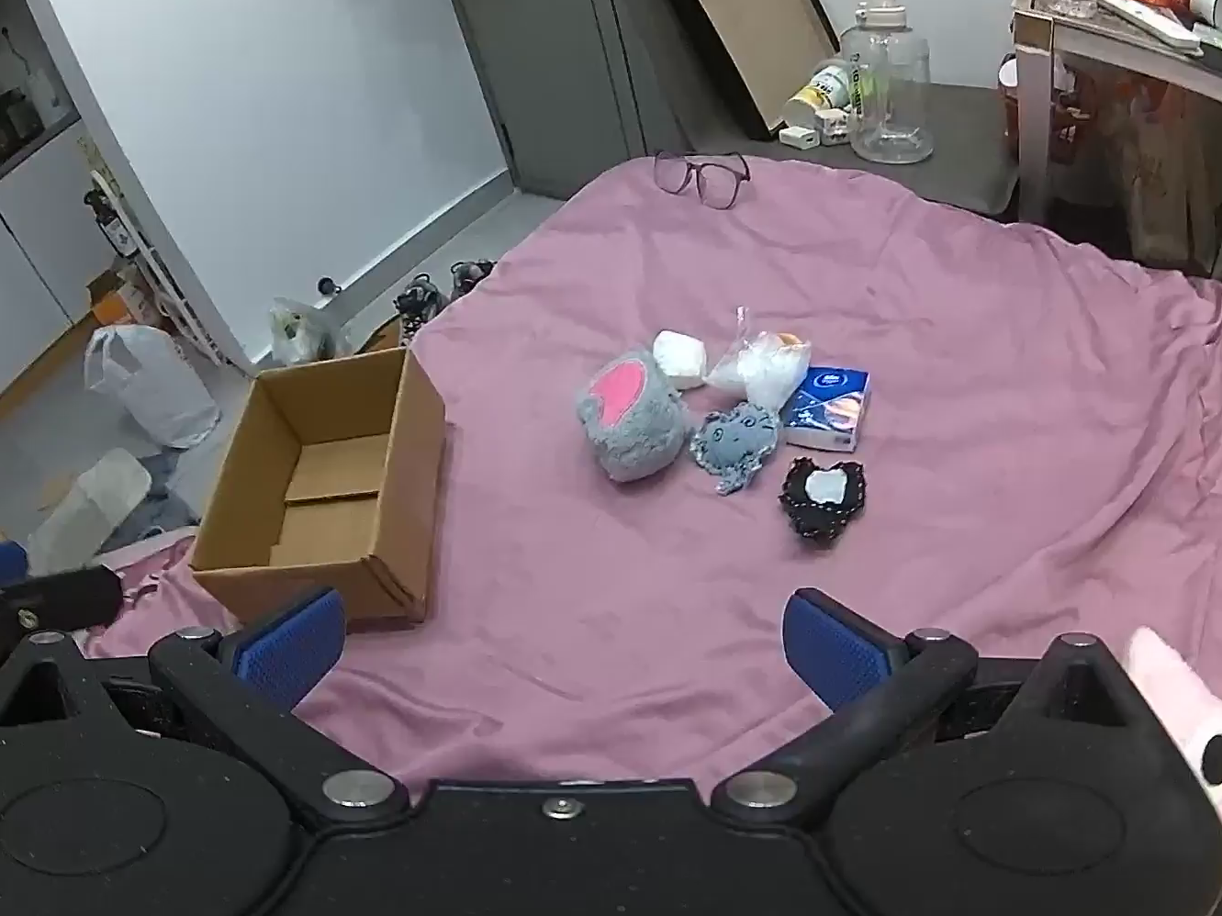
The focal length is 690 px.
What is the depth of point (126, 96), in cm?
107.4
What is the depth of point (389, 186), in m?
1.653
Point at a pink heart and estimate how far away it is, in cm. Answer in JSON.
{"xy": [630, 414], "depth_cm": 47.2}
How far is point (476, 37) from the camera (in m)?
1.611
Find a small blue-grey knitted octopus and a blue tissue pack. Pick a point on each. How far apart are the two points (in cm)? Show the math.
Small blue-grey knitted octopus: at (740, 441), depth ~ 47.8 cm
Blue tissue pack: at (827, 409), depth ~ 47.2 cm
Gap in the image plane ~ 6.9 cm
Depth gap = 47.8 - 47.2 = 0.6 cm
Straight-line distance = sqrt(gap in the image plane**2 + depth gap**2) = sqrt(6.9**2 + 0.6**2) = 6.9 cm
